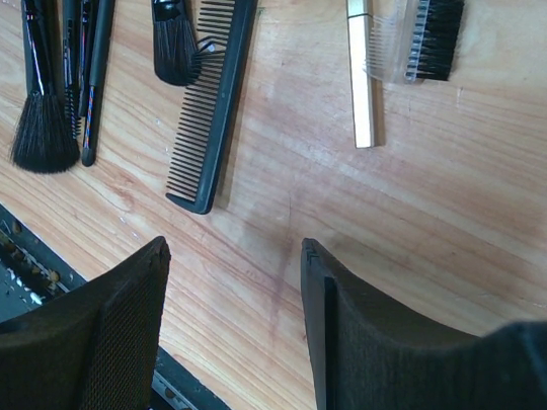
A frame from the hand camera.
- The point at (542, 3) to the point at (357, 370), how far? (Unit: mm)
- About 104 mm
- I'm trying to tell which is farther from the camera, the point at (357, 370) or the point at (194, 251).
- The point at (194, 251)
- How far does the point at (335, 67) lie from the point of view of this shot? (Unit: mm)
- About 141 mm
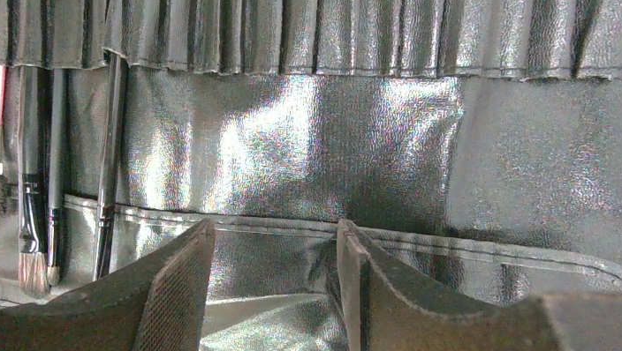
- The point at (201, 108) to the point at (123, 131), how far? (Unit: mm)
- About 42 mm
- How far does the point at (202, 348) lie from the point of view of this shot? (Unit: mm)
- About 171 mm
